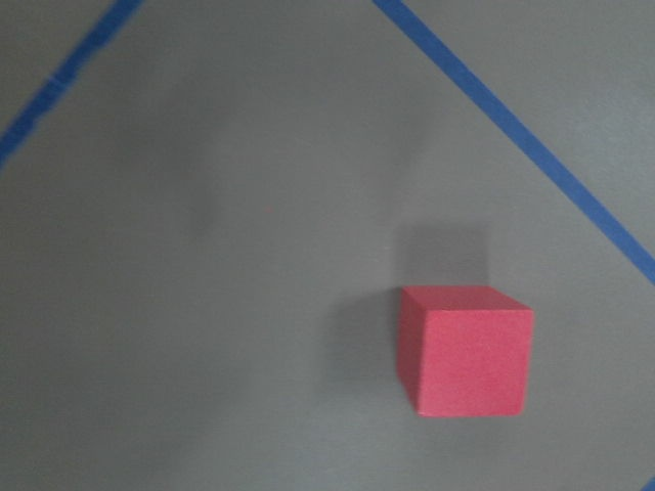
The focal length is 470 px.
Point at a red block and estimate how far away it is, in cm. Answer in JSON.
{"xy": [465, 337], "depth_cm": 19.7}
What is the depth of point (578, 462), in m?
0.263
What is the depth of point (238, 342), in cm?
24.2
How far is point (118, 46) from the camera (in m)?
0.220
